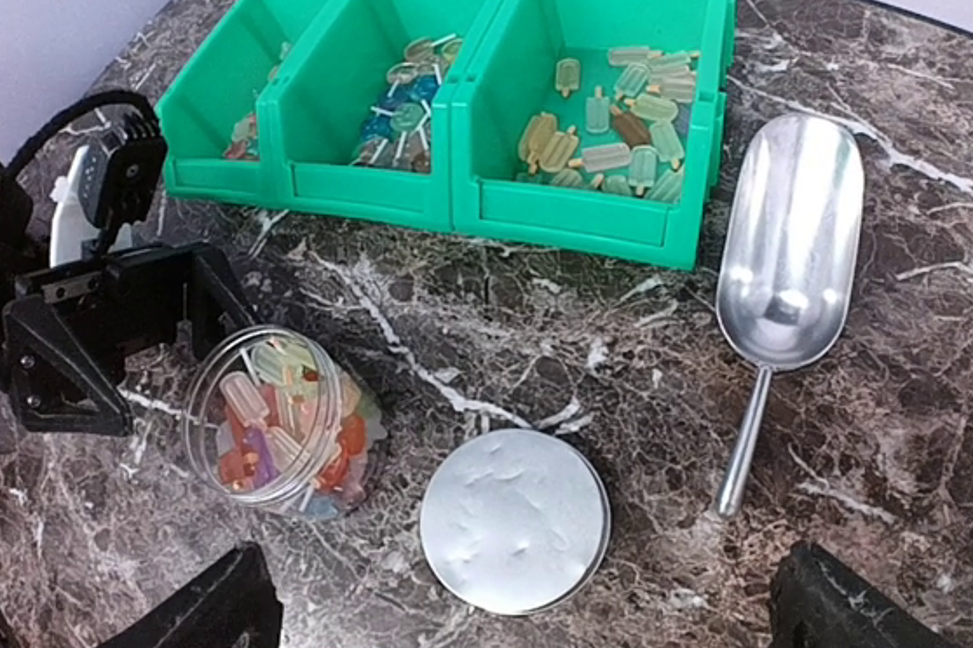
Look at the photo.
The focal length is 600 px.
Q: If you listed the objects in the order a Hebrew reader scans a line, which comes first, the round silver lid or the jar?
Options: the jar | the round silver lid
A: the round silver lid
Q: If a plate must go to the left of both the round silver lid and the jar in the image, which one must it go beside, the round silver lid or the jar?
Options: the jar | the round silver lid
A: the jar
